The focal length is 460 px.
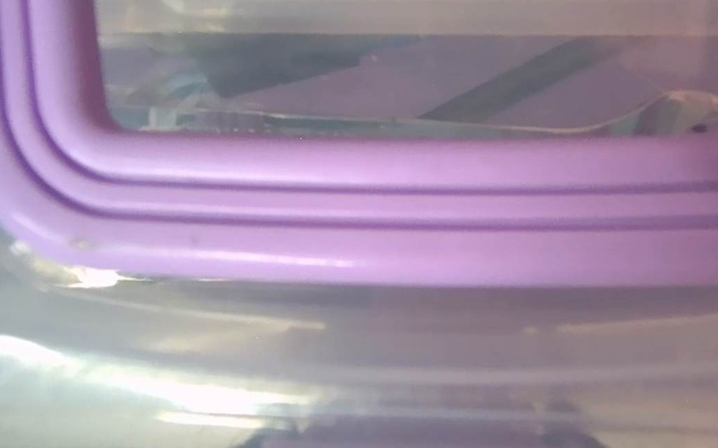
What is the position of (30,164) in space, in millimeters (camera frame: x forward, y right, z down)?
(65, -41, -8)

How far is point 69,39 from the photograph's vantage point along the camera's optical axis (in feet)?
0.20

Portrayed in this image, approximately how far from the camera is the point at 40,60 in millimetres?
62

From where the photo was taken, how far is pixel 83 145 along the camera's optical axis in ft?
0.21

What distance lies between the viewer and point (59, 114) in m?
0.06

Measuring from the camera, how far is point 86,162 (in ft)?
0.21

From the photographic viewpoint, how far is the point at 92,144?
6.3 centimetres

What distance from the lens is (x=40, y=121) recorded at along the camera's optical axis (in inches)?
2.56

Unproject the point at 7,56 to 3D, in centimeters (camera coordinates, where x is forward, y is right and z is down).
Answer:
(6.3, -4.3, -2.0)

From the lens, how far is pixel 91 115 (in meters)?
0.06

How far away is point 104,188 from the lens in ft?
0.21
